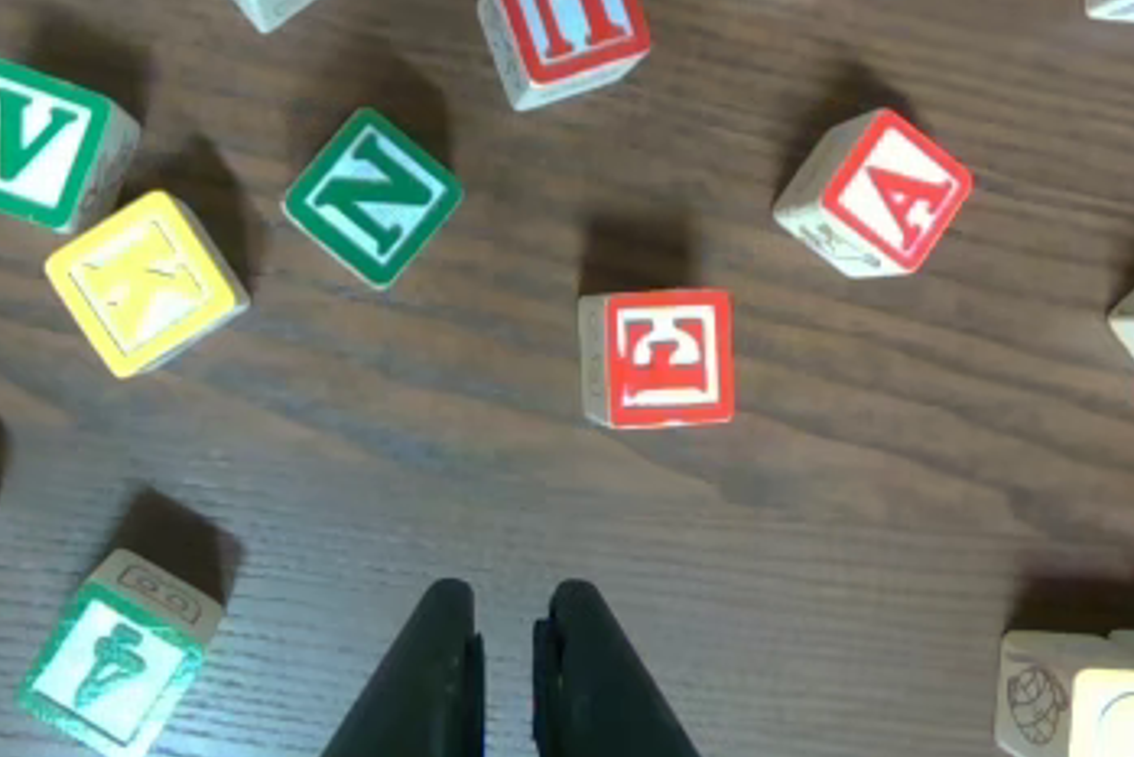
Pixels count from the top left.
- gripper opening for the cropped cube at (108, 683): 2.9 cm
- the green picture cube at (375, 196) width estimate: 3.0 cm
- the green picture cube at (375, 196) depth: 23.0 cm
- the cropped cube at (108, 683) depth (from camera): 22.0 cm
